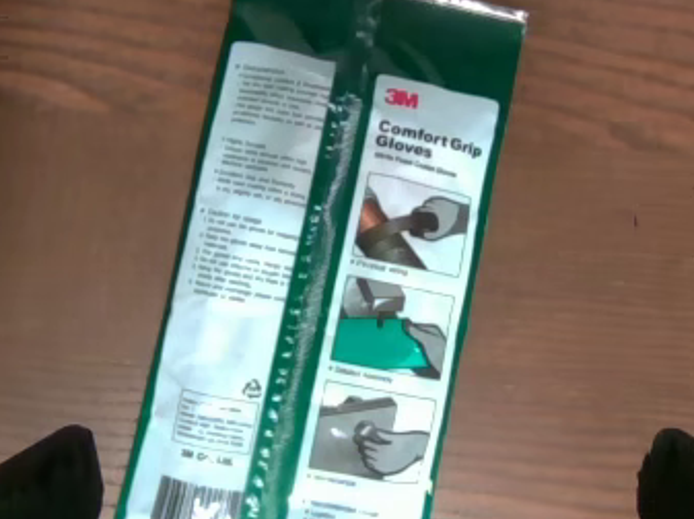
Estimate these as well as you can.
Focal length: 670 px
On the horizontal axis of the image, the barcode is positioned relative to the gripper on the left.
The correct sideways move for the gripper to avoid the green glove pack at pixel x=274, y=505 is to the right.
